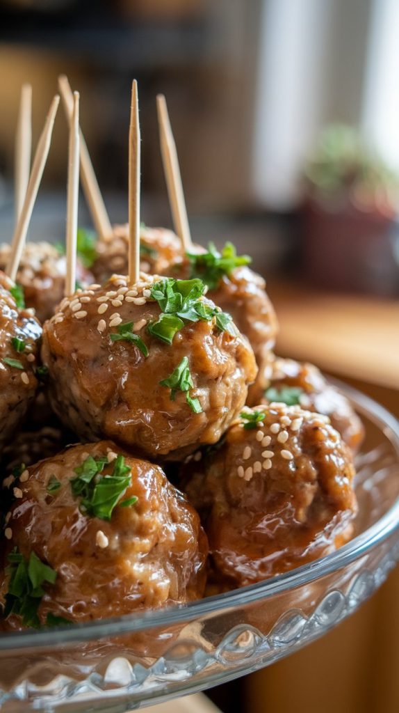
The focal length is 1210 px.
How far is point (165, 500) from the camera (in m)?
0.23
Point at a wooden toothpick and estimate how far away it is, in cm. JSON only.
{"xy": [71, 198], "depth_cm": 26.1}
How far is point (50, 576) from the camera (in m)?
0.22
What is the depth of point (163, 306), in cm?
23.9
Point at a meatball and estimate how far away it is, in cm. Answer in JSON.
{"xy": [147, 365], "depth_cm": 23.5}
